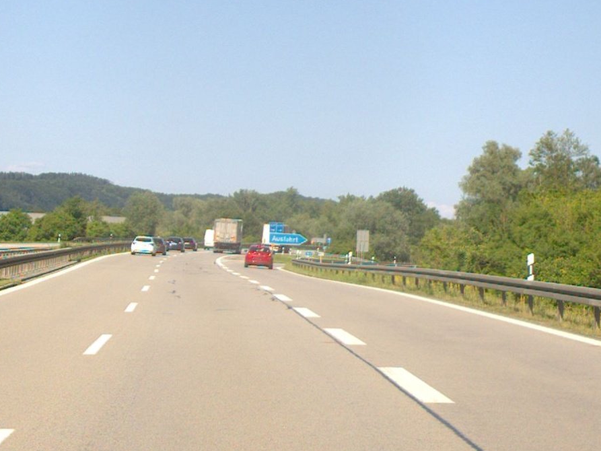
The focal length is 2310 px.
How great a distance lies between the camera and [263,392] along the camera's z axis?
2243 cm

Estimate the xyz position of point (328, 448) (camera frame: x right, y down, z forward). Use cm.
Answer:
(20, 160, 1671)

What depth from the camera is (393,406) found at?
20.7 metres

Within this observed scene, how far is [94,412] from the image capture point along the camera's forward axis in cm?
1988

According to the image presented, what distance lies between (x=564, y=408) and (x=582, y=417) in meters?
0.89

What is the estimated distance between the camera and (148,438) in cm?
1747

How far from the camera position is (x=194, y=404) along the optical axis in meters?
21.0

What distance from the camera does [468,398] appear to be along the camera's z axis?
22.0 meters

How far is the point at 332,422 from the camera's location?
1904 cm

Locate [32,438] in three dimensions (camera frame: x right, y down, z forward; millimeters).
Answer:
(-2030, 1600, 17408)

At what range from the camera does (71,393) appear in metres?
22.0

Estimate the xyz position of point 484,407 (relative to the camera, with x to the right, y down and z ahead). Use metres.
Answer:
(1.67, 1.64, 20.96)

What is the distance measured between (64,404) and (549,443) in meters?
5.20

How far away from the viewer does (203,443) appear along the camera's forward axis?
55.9 ft
